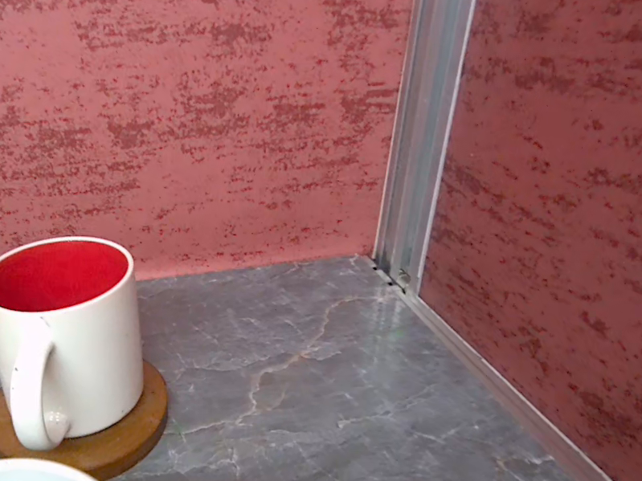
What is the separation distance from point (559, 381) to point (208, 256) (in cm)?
28.5

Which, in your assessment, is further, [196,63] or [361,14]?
[361,14]

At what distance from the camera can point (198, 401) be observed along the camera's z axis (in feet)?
1.062

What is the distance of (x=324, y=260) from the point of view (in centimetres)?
51.0

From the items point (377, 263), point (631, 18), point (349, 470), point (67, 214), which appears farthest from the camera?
point (377, 263)

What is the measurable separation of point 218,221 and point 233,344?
148 mm

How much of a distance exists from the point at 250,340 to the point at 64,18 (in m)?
0.261

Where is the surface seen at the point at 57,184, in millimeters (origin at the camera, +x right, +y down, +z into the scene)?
(-219, -48, 425)

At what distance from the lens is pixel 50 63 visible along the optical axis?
392mm

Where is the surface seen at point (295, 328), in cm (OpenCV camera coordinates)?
(-2.1, 6.1, 40.9)

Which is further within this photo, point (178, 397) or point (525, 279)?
point (525, 279)

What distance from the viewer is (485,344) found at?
0.492m

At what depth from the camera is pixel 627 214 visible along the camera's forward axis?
1.247ft

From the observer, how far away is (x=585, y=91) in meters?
0.403

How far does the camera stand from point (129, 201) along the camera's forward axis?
457mm

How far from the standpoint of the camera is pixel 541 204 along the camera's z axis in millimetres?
436

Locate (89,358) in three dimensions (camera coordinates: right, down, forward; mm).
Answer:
(-113, 54, 246)

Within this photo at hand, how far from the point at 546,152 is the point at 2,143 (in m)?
0.392

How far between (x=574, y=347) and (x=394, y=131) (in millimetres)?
223

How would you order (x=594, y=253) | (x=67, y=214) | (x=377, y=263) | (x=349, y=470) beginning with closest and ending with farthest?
(x=349, y=470), (x=594, y=253), (x=67, y=214), (x=377, y=263)

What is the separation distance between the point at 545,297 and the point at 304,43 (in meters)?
0.251

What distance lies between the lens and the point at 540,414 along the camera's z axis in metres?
0.440

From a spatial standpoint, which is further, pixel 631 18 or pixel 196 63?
pixel 196 63
